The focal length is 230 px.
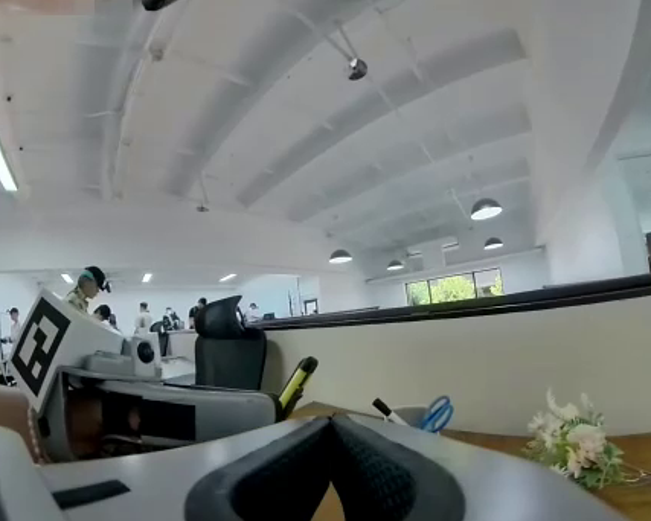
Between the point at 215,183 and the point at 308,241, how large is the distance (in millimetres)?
2603

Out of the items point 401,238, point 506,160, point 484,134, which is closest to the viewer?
point 484,134

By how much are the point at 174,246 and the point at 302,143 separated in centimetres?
312.1

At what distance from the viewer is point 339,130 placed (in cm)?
337.1

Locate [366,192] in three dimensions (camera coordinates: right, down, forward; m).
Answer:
(0.835, -1.413, 4.697)

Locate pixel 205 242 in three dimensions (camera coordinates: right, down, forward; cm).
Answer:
(-251.3, -41.9, 457.0)

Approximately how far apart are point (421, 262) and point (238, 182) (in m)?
4.553

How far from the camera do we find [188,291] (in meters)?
4.799

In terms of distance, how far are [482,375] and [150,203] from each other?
17.334ft

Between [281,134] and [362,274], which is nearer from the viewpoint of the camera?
[281,134]

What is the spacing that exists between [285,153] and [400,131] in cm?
183.4

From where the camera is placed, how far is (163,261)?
161.52 inches

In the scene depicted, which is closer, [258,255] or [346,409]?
[346,409]

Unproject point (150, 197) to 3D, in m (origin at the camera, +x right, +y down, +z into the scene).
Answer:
(-3.370, -1.329, 3.883)

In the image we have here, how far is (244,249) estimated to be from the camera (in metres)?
5.002

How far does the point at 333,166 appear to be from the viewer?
13.333ft

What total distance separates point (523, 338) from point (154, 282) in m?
5.754

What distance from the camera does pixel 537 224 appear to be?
167.33 inches

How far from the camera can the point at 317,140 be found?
3.537 meters

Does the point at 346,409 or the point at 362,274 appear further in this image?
the point at 362,274

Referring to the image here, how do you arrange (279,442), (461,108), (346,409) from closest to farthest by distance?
(279,442) < (346,409) < (461,108)

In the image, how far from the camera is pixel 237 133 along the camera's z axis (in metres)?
3.091

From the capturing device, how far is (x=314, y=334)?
73.5 centimetres
